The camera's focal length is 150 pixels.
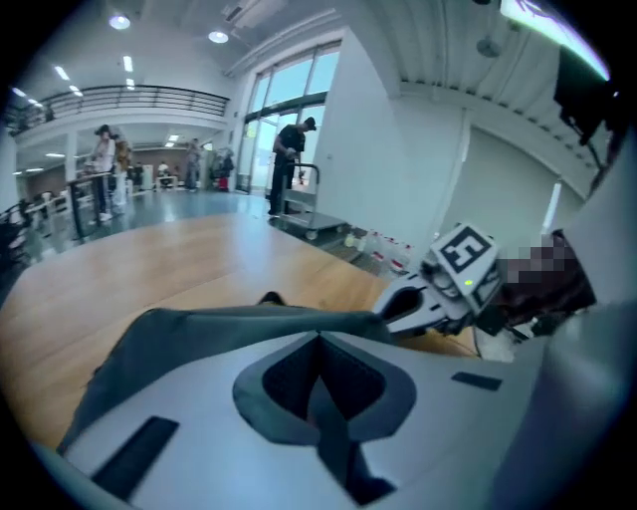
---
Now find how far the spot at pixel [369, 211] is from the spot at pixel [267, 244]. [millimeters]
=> 2270 mm.
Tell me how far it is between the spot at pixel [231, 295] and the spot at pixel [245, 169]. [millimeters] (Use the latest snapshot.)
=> 5453 mm.
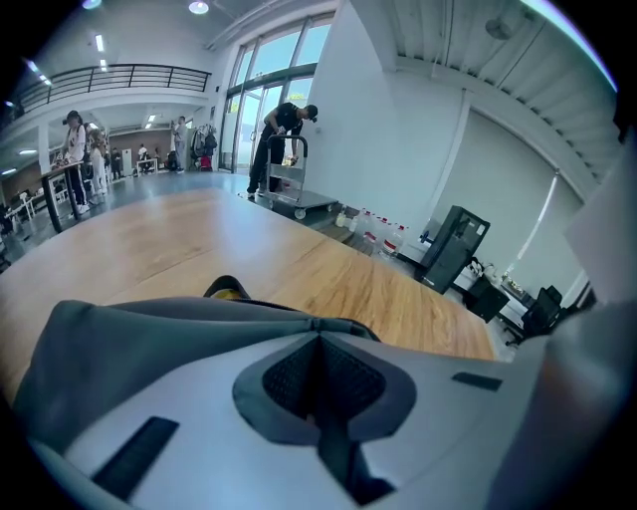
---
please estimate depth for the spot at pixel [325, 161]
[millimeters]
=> 2291 mm.
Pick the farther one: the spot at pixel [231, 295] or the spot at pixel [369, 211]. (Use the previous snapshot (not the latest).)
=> The spot at pixel [369, 211].
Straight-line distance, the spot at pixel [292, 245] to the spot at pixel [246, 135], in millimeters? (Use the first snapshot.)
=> 5709 mm.
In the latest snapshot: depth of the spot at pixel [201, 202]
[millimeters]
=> 392 mm.
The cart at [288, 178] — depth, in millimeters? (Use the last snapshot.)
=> 1521 mm.
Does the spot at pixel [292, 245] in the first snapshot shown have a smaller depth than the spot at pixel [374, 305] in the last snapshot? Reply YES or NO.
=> NO.
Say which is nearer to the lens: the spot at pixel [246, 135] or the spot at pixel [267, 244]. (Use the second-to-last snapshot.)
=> The spot at pixel [267, 244].
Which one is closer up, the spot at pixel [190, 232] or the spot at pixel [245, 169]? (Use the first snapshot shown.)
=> The spot at pixel [190, 232].
